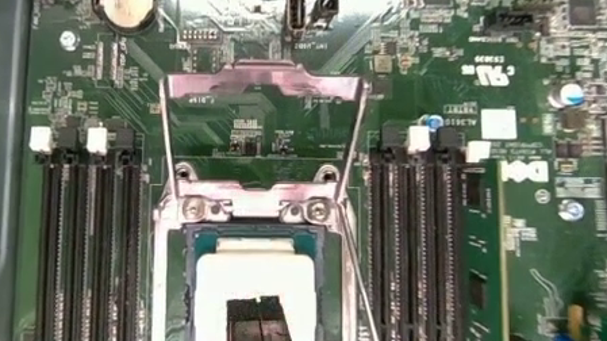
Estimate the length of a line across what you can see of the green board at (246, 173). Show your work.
True size: about 22.3 cm
Edge pixels: (23, 170), (603, 180)
Apparent size = sqrt((603 - 23)^2 + (180 - 170)^2) = 580 px
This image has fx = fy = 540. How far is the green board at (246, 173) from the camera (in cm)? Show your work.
Depth = focal length * true size / apparent size = 540 * 22.3 / 580 = 20.8 cm
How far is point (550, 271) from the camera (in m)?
0.201
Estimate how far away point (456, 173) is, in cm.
19.7
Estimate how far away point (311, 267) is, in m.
0.194
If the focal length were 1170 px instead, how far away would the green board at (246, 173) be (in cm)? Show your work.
Depth = focal length * true size / apparent size = 1170 * 22.3 / 580 = 45.0 cm
